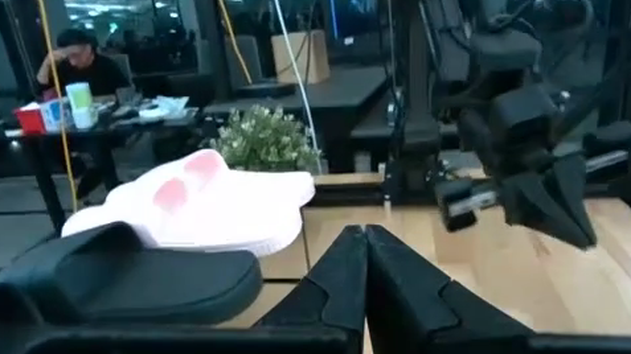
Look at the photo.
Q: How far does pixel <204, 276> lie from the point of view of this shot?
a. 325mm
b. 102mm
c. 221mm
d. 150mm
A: a.
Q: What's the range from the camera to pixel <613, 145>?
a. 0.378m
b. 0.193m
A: a.
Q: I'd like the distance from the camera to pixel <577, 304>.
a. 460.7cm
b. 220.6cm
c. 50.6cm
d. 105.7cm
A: c.
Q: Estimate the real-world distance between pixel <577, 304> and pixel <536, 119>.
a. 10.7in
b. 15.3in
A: a.
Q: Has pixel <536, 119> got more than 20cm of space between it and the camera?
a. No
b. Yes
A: b.
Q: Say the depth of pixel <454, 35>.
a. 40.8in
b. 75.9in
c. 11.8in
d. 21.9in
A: d.
